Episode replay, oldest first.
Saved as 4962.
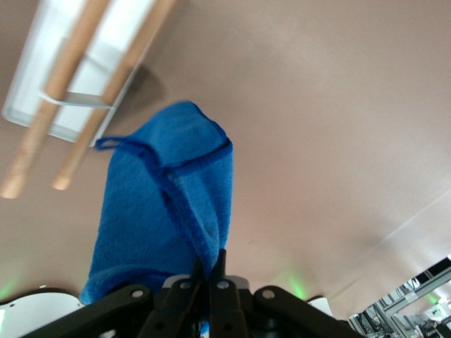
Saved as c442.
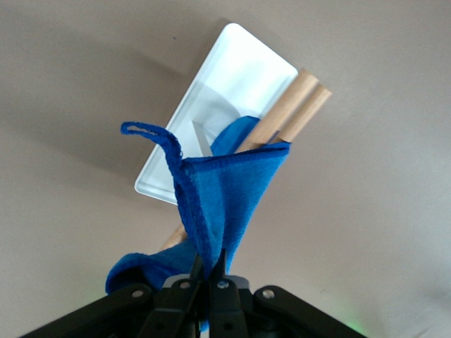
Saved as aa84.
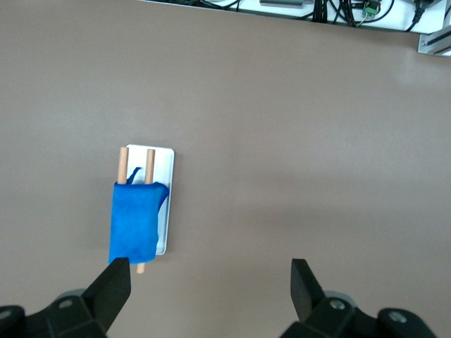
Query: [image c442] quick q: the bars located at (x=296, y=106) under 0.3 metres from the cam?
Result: Yes.
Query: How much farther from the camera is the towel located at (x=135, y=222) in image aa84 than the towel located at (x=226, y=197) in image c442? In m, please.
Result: 0.345 metres.
